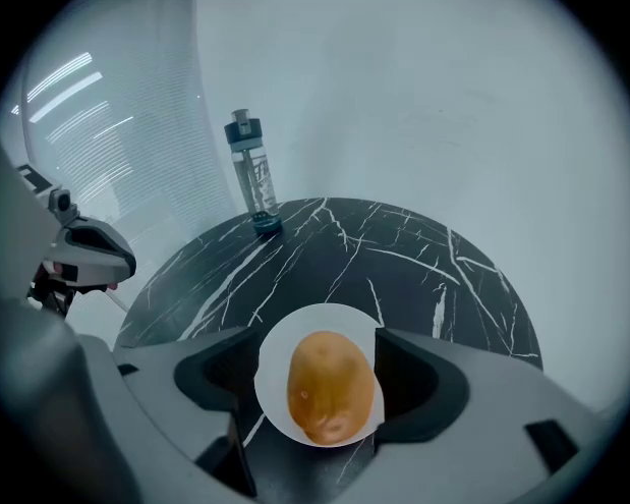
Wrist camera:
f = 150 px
distance camera to the point at x=389, y=180: 436mm
the point at x=447, y=266 distance from lens: 231mm
measured depth of the point at x=350, y=162: 480mm
